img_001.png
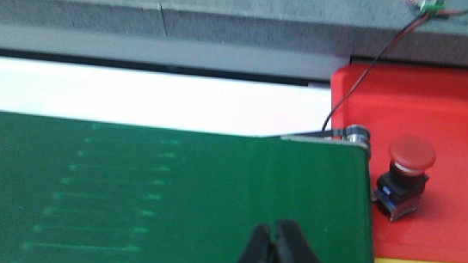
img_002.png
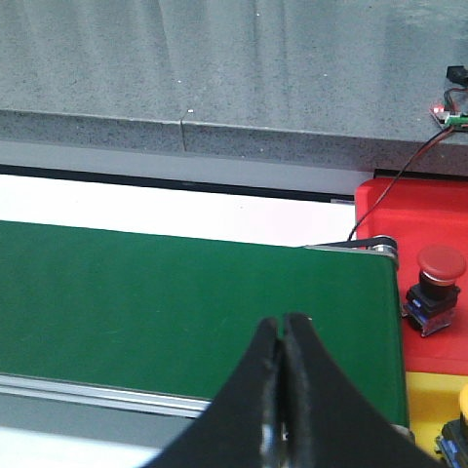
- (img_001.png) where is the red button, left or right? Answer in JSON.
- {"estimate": "right"}
